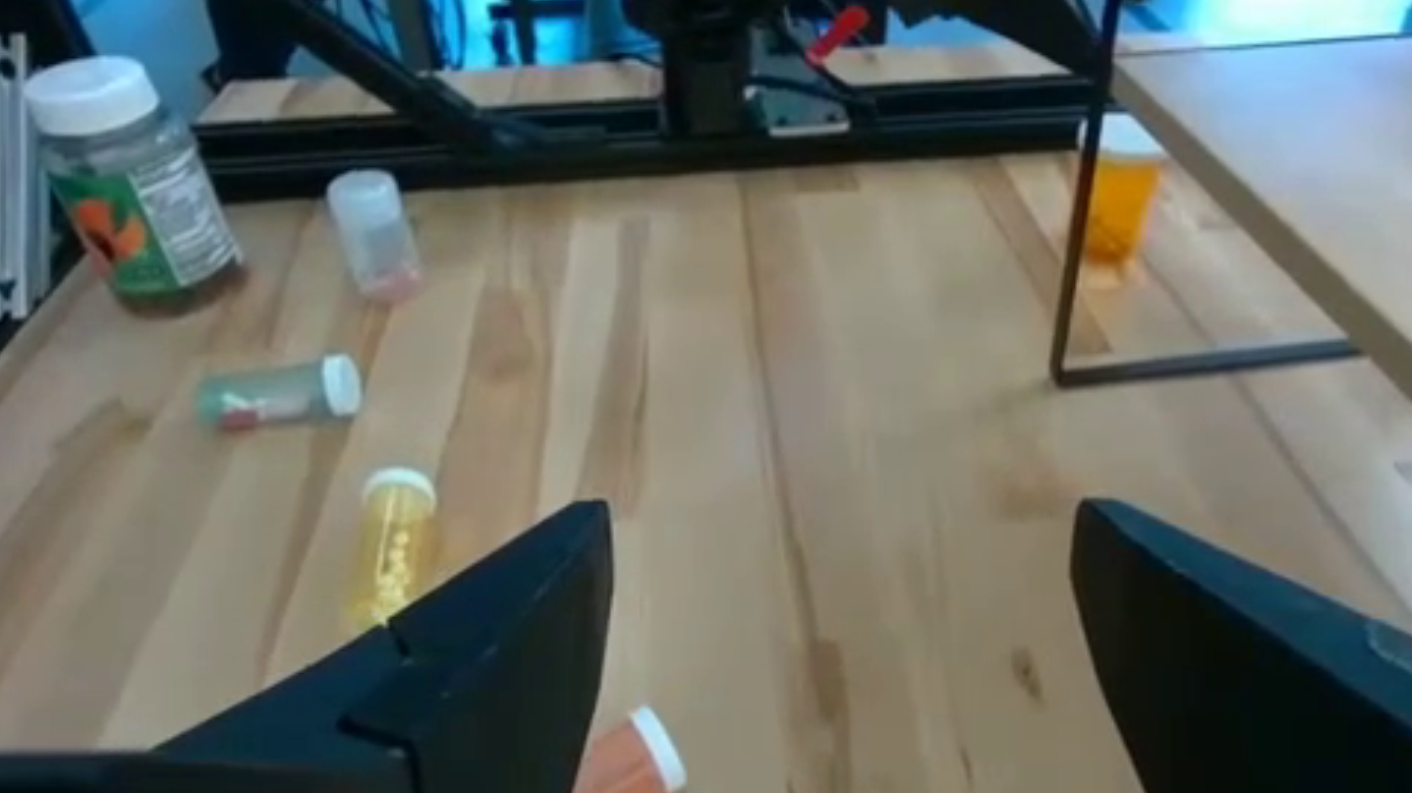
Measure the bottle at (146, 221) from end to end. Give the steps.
Physical size ≈ 12.2 cm
Opposite edges: (79, 61), (184, 311)
Size in the image = √((184 − 79)² + (311 − 61)²) = 271 px
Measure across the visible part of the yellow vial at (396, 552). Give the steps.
Physical size ≈ 2.5 cm
Opposite edges: (362, 548), (432, 557)
Size in the image = √((432 − 362)² + (557 − 548)²) = 71 px
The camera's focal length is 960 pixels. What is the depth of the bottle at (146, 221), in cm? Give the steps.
Depth = focal length × physical size / size in the image = 960 × 12.2 / 271 = 43.2 cm
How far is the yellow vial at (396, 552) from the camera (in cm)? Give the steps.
Depth = focal length × physical size / size in the image = 960 × 2.5 / 71 = 33.8 cm
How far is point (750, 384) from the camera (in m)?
0.433
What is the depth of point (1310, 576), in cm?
34.6
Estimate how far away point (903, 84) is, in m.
0.629
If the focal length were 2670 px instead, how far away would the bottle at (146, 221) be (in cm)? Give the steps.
Depth = focal length × physical size / size in the image = 2670 × 12.2 / 271 = 120.2 cm
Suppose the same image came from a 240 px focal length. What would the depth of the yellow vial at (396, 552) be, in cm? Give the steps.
Depth = focal length × physical size / size in the image = 240 × 2.5 / 71 = 8.5 cm
